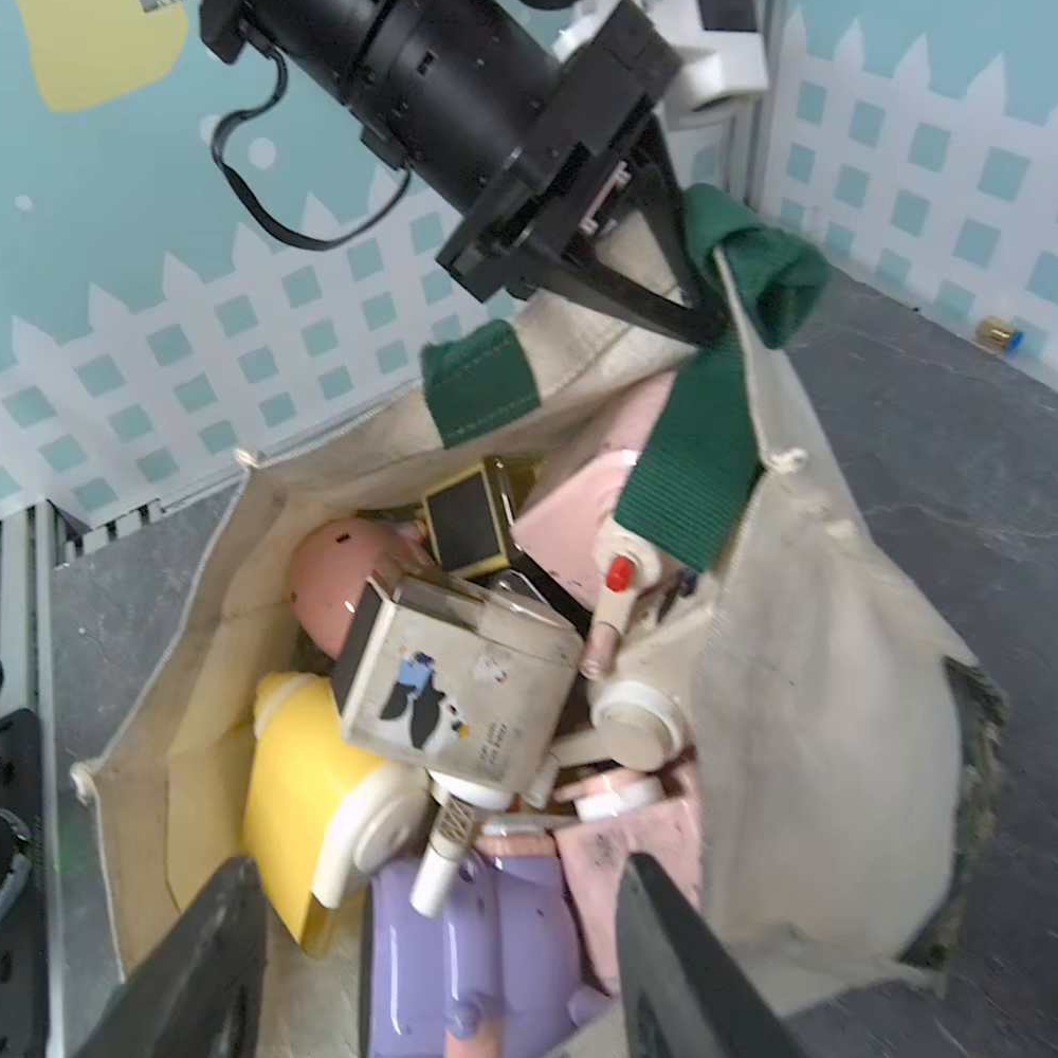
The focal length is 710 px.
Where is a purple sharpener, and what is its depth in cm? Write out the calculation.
Location: (484, 965)
Opposite edges: (362, 1011), (577, 934)
Size in pixels = sqrt((577 - 362)^2 + (1011 - 934)^2) = 228 px
Physical size: about 7.9 cm
Distance from the camera = focal length * physical size / size in pixels = 710 * 7.9 / 228 = 24.6 cm
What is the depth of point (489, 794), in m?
0.265
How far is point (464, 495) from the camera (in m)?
0.336
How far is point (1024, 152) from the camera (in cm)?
49.3
